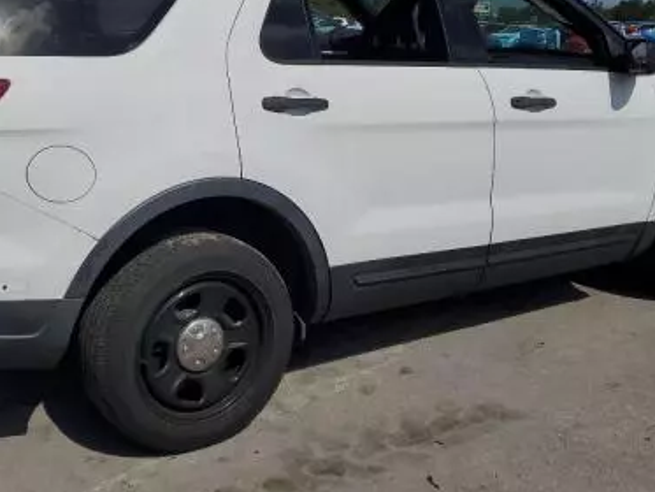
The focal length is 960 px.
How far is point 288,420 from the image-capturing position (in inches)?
146

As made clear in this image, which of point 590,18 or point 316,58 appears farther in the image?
point 590,18

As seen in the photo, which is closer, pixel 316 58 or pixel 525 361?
pixel 316 58

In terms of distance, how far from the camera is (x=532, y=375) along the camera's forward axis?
4.27 meters

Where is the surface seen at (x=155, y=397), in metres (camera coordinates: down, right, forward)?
(0.52, -0.59, 3.30)

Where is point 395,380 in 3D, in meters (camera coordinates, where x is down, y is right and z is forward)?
(0.57, 0.29, 4.15)

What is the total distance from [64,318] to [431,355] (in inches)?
76.3

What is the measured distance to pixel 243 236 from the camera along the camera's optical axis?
3.59m

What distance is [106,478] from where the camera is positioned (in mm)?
3227

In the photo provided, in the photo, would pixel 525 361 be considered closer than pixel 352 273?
No

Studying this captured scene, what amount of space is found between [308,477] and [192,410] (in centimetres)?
46

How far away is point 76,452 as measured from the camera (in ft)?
11.1

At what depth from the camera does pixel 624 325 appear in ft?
16.3

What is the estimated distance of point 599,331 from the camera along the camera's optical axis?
16.0 feet

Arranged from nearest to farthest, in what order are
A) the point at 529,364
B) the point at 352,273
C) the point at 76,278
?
the point at 76,278 → the point at 352,273 → the point at 529,364

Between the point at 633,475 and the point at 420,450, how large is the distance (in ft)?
2.36

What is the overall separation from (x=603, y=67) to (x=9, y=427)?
3.07 metres

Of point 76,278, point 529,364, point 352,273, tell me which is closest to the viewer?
point 76,278

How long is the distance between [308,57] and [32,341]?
1.40 m

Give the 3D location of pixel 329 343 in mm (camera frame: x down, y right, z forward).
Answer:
(454, 6, 4550)

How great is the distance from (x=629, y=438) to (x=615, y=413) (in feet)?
0.74

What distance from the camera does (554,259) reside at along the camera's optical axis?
14.7ft

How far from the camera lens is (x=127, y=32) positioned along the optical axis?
307cm
